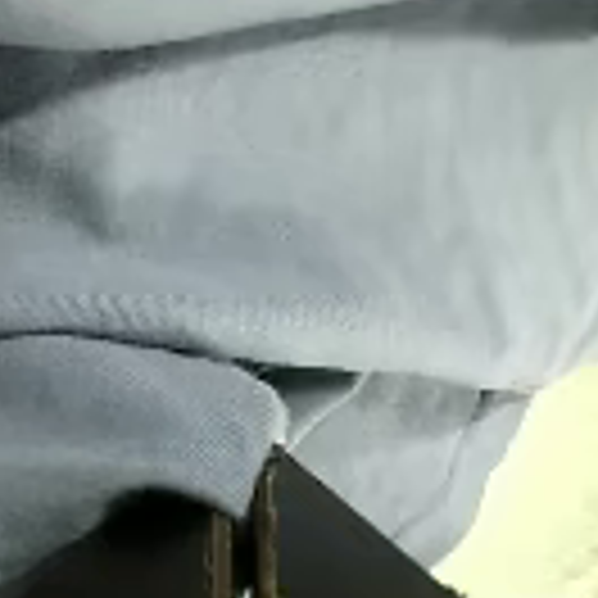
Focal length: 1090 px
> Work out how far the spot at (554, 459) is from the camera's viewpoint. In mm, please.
Approximately 421 mm
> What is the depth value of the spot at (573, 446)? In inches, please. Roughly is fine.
Approximately 17 in
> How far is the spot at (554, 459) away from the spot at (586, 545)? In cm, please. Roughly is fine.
Approximately 8 cm
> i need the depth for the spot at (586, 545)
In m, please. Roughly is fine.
Approximately 0.48 m
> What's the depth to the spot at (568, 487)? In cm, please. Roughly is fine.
Approximately 44 cm
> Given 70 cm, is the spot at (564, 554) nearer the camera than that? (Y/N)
Y
